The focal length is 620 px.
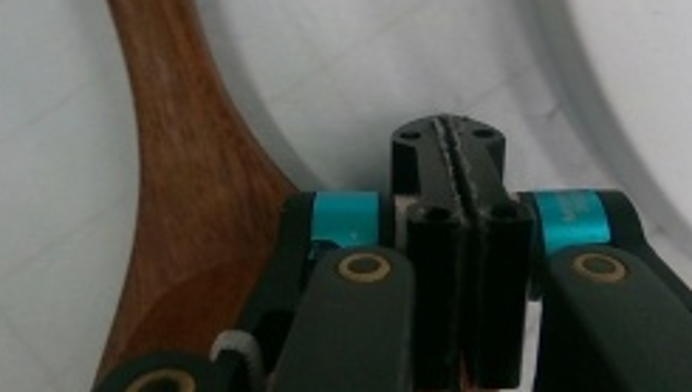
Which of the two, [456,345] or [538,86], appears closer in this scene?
[456,345]

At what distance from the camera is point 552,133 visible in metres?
0.11

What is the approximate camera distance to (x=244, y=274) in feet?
0.31

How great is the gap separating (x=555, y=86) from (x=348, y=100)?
37 millimetres

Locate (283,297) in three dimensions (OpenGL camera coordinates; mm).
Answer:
(-7, -11, -68)

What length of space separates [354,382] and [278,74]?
0.07m

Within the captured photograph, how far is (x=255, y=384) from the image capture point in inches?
2.50

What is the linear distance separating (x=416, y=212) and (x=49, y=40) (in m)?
0.07

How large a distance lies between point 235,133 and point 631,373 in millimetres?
62

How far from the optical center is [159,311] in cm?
9.8

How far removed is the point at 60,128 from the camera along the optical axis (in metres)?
0.11

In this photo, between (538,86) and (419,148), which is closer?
(419,148)

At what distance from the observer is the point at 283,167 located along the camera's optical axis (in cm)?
10.8

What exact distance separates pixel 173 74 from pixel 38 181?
37mm

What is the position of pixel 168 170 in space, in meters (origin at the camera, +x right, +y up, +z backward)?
(-0.026, 0.004, -0.093)

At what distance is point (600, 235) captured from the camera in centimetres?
7.0

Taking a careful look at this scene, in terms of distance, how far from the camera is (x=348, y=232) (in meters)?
0.07

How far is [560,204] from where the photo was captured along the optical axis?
2.85 inches

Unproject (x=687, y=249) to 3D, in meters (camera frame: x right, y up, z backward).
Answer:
(0.061, -0.010, -0.107)

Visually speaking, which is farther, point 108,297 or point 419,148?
point 108,297
